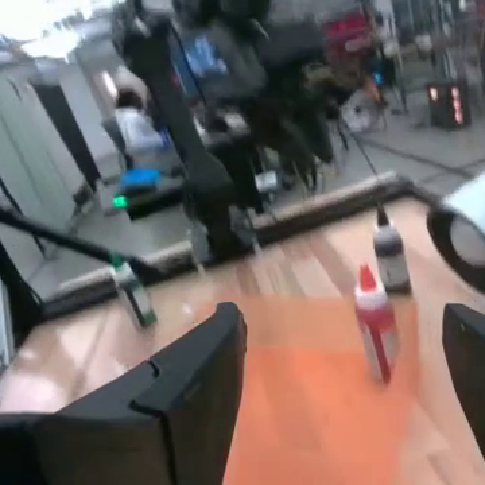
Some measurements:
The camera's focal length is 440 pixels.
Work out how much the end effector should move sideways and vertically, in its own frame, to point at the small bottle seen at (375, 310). Right 2.1 inches, then down 5.3 inches
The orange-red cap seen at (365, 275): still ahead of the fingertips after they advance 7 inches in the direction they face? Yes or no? Yes
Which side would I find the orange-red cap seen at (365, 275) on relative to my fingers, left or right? Right
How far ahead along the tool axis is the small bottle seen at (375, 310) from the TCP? 9.7 inches
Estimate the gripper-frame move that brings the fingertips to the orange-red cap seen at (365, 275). Right 1.7 inches, then down 4.2 inches, then forward 10.1 inches
